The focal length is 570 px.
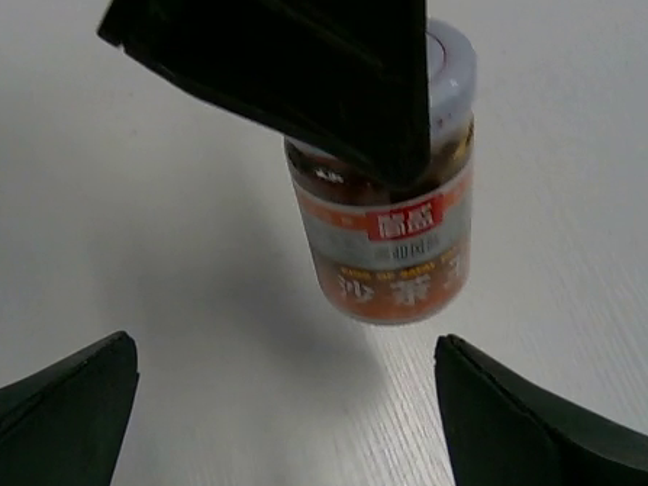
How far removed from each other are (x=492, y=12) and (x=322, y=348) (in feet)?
0.996

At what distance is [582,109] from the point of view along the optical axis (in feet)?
1.376

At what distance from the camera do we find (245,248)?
36.5 cm

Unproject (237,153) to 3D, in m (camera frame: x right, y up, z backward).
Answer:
(-0.060, 0.062, -0.397)

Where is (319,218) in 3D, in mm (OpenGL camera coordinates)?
(-1, 8, -186)

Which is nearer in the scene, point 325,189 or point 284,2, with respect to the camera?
point 284,2

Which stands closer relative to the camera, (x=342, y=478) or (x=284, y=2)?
(x=284, y=2)

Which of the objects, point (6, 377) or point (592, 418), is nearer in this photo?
point (592, 418)

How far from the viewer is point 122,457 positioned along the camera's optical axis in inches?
12.03

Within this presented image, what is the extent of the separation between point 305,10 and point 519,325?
0.894 feet

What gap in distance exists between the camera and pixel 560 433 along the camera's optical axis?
83mm

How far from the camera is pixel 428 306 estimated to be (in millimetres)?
216

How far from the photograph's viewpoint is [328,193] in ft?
0.573

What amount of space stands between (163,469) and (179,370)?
0.184ft

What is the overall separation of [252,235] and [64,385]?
0.268 metres

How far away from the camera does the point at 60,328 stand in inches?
13.31

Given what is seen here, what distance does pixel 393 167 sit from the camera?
153 mm

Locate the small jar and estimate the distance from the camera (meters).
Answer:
(396,238), 0.184 meters
